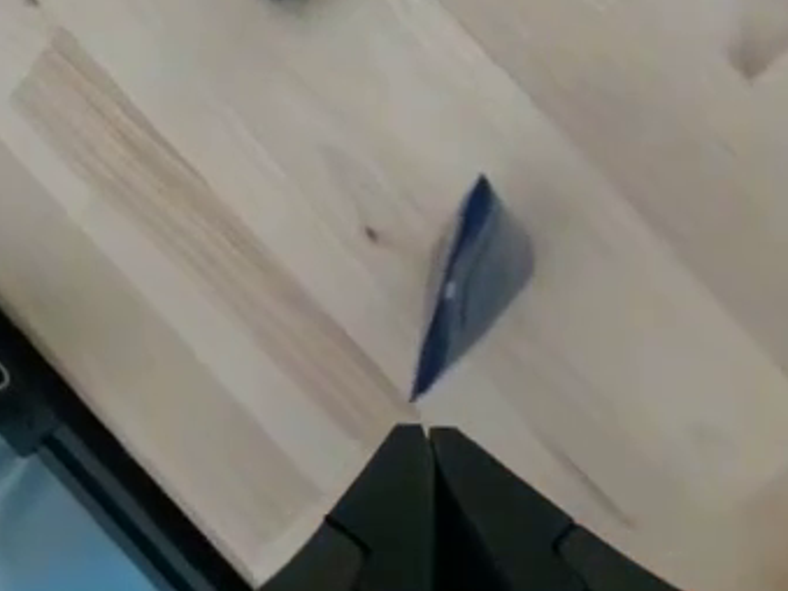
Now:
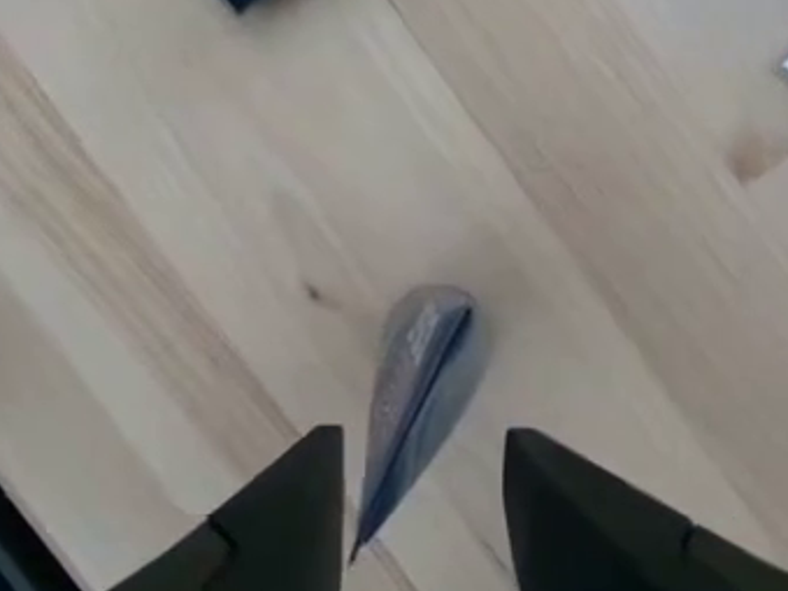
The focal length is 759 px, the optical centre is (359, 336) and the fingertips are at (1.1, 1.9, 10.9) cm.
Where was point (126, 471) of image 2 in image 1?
[233, 423]
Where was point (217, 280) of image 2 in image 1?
[288, 236]
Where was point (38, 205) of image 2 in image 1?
[128, 191]
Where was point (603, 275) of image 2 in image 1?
[626, 180]
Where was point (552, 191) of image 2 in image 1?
[569, 110]
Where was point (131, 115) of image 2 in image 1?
[197, 99]
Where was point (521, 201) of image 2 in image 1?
[542, 122]
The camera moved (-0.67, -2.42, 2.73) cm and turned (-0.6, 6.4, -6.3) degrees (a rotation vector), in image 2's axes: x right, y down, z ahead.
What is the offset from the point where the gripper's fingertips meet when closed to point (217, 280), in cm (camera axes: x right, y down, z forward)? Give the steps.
In image 1: (288, 236)
Lens distortion: small
Corrected for the turn = (288, 236) rotated by (0.6, -6.4, 6.3) degrees = (213, 214)
Shift in y = 214 - 280 = -66 px
Pixels from centre = 214 - 336 = -122 px
Depth = (focal length * move down - pixels from centre * move ahead) / shift = (759 * (-2.42) - (-122) * 2.73) / (-66) = (-1836.78 - (-333.06)) / (-66) = -1503.72 / (-66) = 22.8 cm
Right of the camera = (x - centre x) * depth / focal length = (217 - 359) * 22.8 / 759 = -4.3 cm
Down from the camera = (y - centre y) * depth / focal length = (280 - 336) * 22.8 / 759 = -1.7 cm
From the fingertips = (right, down, depth) - fingertips = (-4.3, -1.7, 22.8) - (1.1, 1.9, 10.9) = (-5.4, -3.6, 11.9) cm
Would the fingertips close on that exact spot? no
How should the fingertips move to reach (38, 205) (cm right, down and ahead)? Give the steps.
In image 1: (128, 191)
Lens distortion: small
Corrected for the turn = (128, 191) rotated by (0.6, -6.4, 6.3) degrees = (50, 146)
Shift in y = 146 - 205 = -59 px
Pixels from centre = 146 - 336 = -190 px
Depth = (focal length * move down - pixels from centre * move ahead) / shift = (759 * (-2.42) - (-190) * 2.73) / (-59) = (-1836.78 - (-518.7)) / (-59) = -1318.08 / (-59) = 22.3 cm
Right of the camera = (x - centre x) * depth / focal length = (38 - 359) * 22.3 / 759 = -9.4 cm
Down from the camera = (y - centre y) * depth / focal length = (205 - 336) * 22.3 / 759 = -3.8 cm
From the fingertips = (right, down, depth) - fingertips = (-9.4, -3.8, 22.3) - (1.1, 1.9, 10.9) = (-10.5, -5.7, 11.4) cm
Would the fingertips close on that exact spot? no
